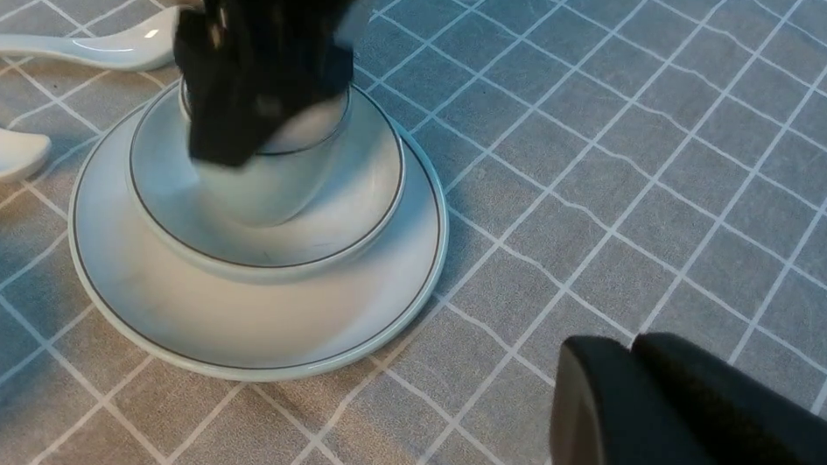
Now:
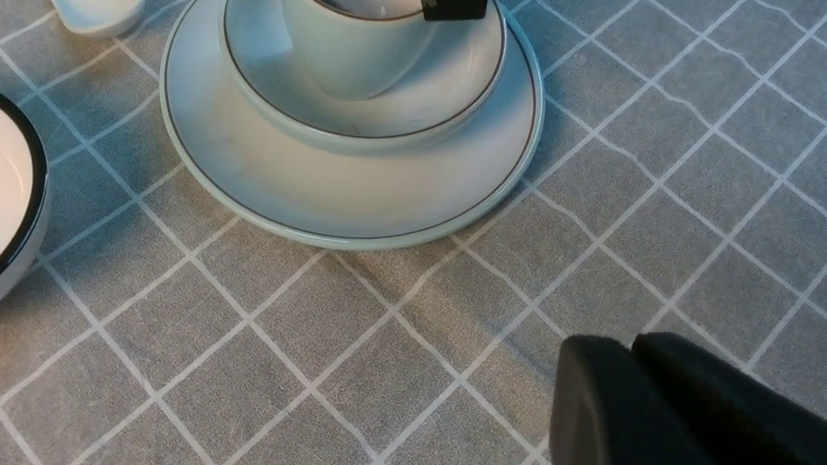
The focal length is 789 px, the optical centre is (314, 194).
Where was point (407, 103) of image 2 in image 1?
[317, 227]
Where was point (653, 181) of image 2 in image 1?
[559, 287]
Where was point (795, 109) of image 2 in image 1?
[686, 207]
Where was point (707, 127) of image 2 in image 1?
[605, 230]
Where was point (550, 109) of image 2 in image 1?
[455, 221]
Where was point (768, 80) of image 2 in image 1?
[658, 180]
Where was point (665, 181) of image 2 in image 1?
[570, 286]
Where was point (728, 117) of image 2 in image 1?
[624, 219]
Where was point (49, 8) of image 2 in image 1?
out of view
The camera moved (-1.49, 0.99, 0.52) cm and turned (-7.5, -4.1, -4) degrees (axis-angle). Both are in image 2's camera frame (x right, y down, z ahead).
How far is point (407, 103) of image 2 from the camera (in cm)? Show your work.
In image 1: (317, 227)
Lens distortion: small
Without the rotation = (317, 227) rotated by (7.5, 4.1, 4) degrees = (375, 126)
Disparity in x = 375 - 407 = -32 px
Pixels from centre = 375 - 314 = 61 px
Depth = (focal length × move right - pixels from centre × move ahead) / disparity = (789 × (-1.49) - 61 × 0.52) / (-32) = (-1175.61 - 31.72) / (-32) = -1207.33 / (-32) = 37.7 cm
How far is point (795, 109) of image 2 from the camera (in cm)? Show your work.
In image 1: (686, 207)
Lens distortion: small
Without the rotation = (686, 207) rotated by (7.5, 4.1, 4) degrees = (761, 131)
Disparity in x = 761 - 795 = -34 px
Pixels from centre = 761 - 314 = 447 px
Depth = (focal length × move right - pixels from centre × move ahead) / disparity = (789 × (-1.49) - 447 × 0.52) / (-34) = (-1175.61 - 232.44) / (-34) = -1408.05 / (-34) = 41.4 cm
